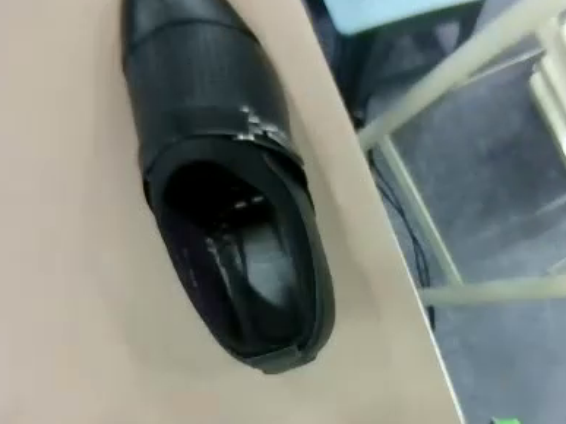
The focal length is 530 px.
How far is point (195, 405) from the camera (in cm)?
35.0
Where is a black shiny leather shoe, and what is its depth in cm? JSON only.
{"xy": [269, 274], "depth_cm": 30.9}
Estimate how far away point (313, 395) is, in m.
0.35
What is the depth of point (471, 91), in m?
1.20
